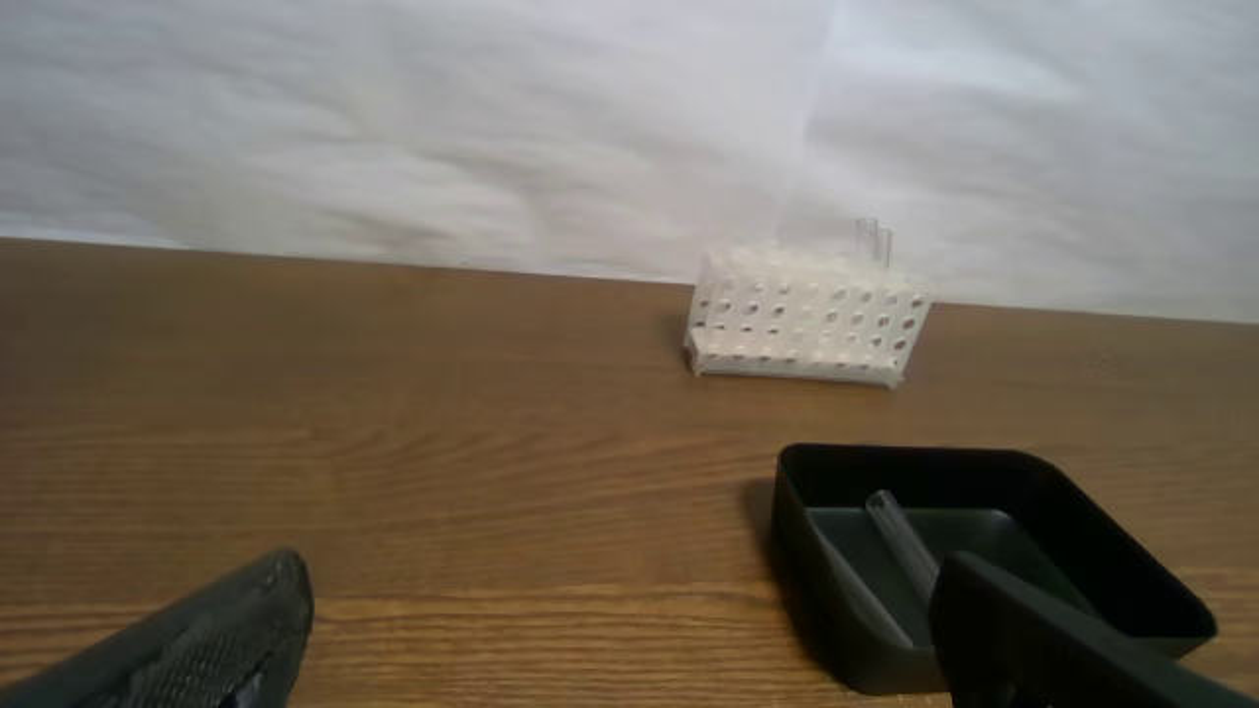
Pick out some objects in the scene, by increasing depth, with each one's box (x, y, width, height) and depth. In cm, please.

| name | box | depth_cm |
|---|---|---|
| clear test tube | [866, 490, 72, 116] | 37.8 |
| black plastic tray | [773, 444, 443, 250] | 39.7 |
| clear test tube | [856, 218, 37, 49] | 67.1 |

